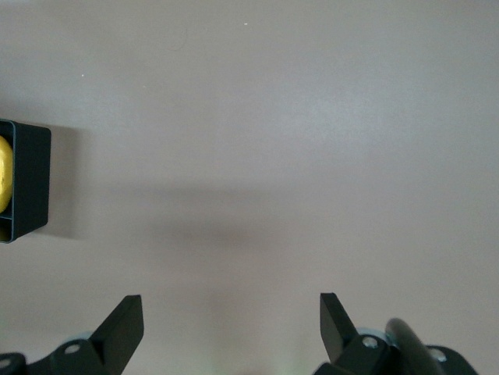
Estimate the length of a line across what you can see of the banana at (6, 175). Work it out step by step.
True span: about 13.1 cm
Opposite edges: (6, 141), (6, 207)
Span in the image = 207 - 141 = 66 px
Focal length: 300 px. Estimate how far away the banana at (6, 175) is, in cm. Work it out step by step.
Depth = focal length * true span / span in the image = 300 * 13.1 / 66 = 59.5 cm
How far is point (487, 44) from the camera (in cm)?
54.8
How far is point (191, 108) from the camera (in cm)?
62.5
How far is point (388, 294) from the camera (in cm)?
63.4
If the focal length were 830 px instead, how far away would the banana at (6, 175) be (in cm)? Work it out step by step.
Depth = focal length * true span / span in the image = 830 * 13.1 / 66 = 164.7 cm
